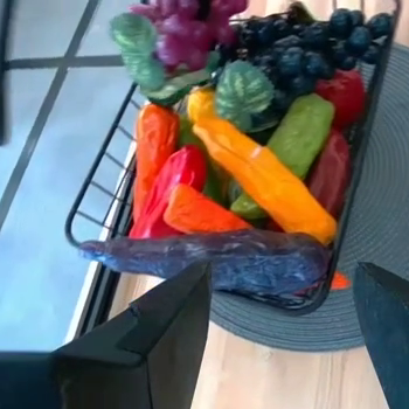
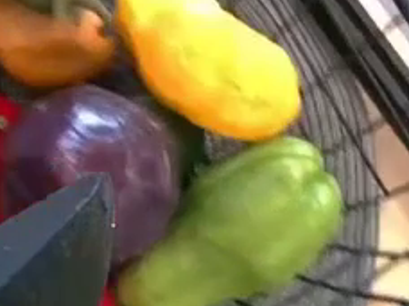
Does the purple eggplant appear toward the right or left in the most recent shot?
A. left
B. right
A
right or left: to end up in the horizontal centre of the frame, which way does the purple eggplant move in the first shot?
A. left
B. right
A
